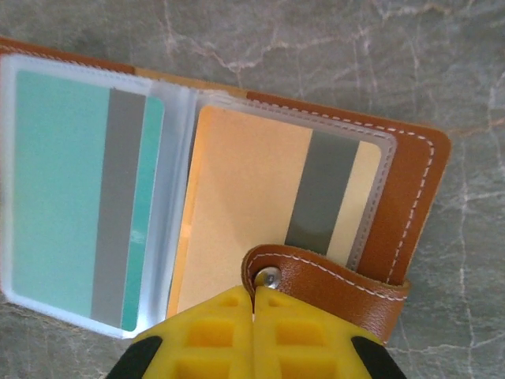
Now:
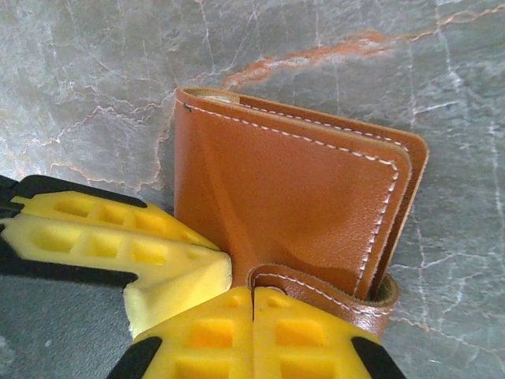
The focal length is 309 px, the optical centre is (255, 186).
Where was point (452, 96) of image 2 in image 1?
[502, 187]
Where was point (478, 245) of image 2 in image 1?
out of view
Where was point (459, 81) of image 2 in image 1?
out of view
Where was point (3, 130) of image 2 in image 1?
out of view
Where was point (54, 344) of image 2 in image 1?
out of view
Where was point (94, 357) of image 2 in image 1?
out of view
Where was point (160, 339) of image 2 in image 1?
on the gripper
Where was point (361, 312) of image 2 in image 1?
moved
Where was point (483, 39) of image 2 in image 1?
out of view
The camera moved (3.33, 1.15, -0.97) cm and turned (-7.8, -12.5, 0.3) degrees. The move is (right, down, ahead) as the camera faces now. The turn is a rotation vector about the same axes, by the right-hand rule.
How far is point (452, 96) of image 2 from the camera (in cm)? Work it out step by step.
Match in image 1: (502, 187)
Lens distortion: small
Corrected for the turn = (502, 187) rotated by (7.8, 12.5, -0.3) degrees = (642, 138)
Shift in x = 642 - 452 = 190 px
Pixels from centre = 642 - 255 = 387 px
Depth = (focal length * move right - pixels from centre * move ahead) / shift = (309 * 3.33 - 387 * (-0.97)) / 190 = (1028.97 - (-375.39)) / 190 = 1404.36 / 190 = 7.4 cm
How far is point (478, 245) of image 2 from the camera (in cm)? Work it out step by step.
Match in image 1: out of view, so can't triangulate
Estimated depth: about 7.9 cm
